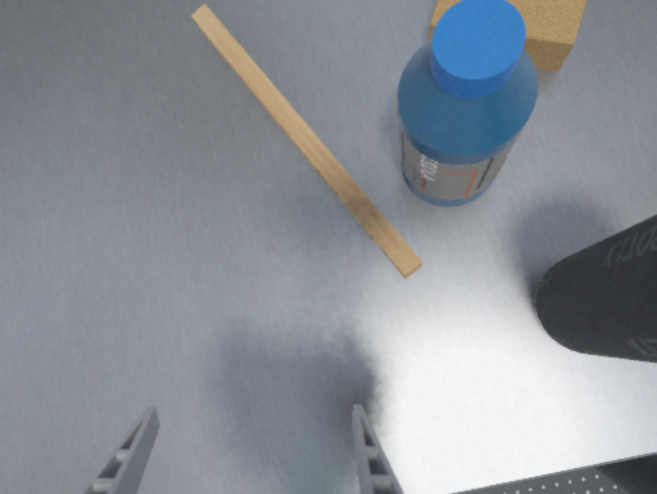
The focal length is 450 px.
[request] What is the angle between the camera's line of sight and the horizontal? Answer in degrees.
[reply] 75
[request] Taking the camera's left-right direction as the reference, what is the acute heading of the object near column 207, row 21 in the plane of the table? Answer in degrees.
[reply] 52
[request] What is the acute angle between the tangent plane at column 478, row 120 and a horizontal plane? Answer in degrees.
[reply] 57
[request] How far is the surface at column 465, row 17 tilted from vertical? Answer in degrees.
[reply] 90
